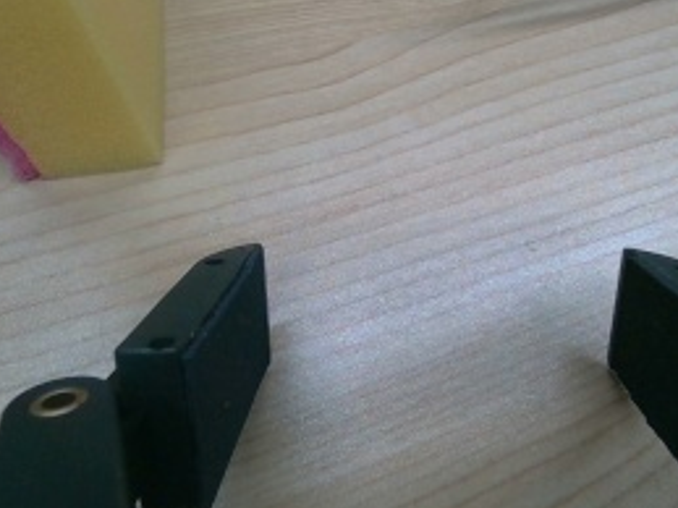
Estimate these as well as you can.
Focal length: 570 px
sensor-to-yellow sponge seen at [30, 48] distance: 10.1 cm
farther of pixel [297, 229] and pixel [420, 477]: pixel [297, 229]
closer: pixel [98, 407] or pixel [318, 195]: pixel [98, 407]
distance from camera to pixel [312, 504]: 9.4 cm
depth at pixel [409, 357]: 10.6 cm
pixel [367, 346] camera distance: 10.8 cm
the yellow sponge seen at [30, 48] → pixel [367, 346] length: 7.9 cm
